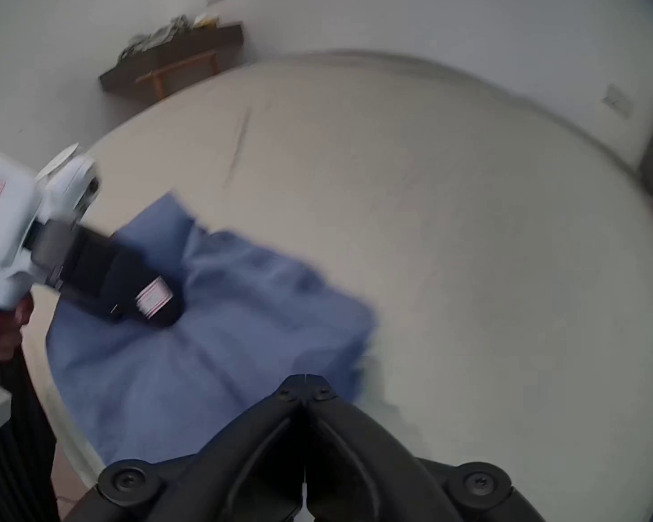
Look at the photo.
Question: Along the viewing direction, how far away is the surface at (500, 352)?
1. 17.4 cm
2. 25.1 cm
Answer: 1. 17.4 cm

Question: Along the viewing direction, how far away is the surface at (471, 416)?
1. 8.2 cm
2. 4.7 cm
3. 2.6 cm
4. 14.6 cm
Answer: 4. 14.6 cm

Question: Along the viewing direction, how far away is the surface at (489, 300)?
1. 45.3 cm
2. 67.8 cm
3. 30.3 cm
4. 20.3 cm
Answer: 4. 20.3 cm

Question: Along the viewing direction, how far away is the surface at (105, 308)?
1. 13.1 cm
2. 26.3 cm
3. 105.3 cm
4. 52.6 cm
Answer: 1. 13.1 cm

